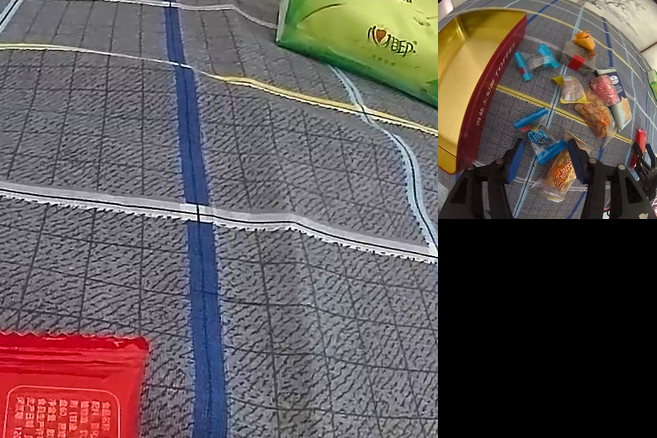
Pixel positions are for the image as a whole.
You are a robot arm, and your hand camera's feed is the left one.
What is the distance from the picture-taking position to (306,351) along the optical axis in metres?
0.143

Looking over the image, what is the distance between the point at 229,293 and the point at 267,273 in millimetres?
17

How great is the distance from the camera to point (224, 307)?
0.484ft

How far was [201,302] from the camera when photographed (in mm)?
147

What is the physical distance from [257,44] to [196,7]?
0.064 metres

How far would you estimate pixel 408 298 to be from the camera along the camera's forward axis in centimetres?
17.1

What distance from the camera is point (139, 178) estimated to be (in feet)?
0.599

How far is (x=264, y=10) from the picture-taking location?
1.203 feet

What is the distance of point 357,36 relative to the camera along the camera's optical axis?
290 millimetres

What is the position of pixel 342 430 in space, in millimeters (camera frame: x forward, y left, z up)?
(127, -37, -55)

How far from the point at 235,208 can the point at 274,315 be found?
4.6 centimetres

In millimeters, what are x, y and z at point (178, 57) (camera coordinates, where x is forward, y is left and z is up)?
(268, 18, 89)

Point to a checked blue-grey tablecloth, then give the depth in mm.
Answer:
(232, 212), 180 mm

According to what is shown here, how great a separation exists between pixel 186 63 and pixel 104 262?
0.496ft

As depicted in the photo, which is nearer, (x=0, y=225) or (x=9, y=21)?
(x=0, y=225)

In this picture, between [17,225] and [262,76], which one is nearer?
[17,225]

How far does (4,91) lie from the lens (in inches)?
8.36

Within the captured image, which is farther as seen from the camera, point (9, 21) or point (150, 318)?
point (9, 21)
